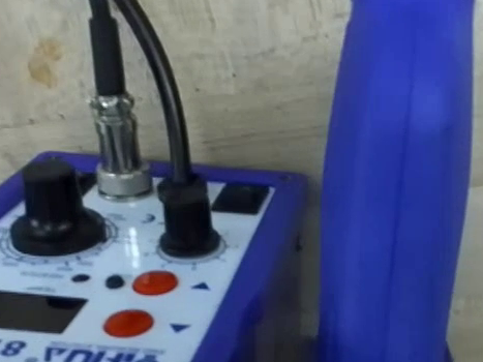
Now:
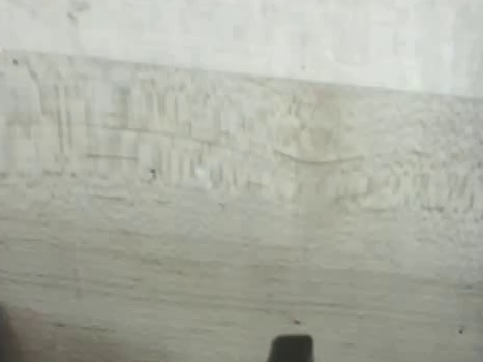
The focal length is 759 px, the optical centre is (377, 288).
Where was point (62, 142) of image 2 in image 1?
[313, 10]
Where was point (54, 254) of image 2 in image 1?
[320, 107]
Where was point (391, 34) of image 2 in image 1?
out of view
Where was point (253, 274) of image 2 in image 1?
[482, 83]
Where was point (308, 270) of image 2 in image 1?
out of view
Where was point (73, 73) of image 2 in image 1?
out of view
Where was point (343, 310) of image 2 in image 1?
out of view
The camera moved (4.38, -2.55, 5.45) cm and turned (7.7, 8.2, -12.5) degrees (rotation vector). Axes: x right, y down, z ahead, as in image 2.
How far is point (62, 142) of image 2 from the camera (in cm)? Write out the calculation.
Match in image 1: (313, 10)
Lens distortion: small
Without the rotation = (313, 10) rotated by (-7.7, -8.2, 12.5) degrees = (257, 98)
Shift in x = 257 - 62 = 195 px
Pixels from centre = 257 - 377 = -120 px
Depth = (focal length * move right - pixels from centre * move ahead) / shift = (759 * 4.38 - (-120) * 5.45) / 195 = (3324.42 - (-654)) / 195 = 3978.42 / 195 = 20.4 cm
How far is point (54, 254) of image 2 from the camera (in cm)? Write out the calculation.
Match in image 1: (320, 107)
Lens distortion: small
Without the rotation = (320, 107) rotated by (-7.7, -8.2, 12.5) degrees = (242, 190)
Shift in x = 242 - 54 = 188 px
Pixels from centre = 242 - 377 = -135 px
Depth = (focal length * move right - pixels from centre * move ahead) / shift = (759 * 4.38 - (-135) * 5.45) / 188 = (3324.42 - (-735.75)) / 188 = 4060.17 / 188 = 21.6 cm
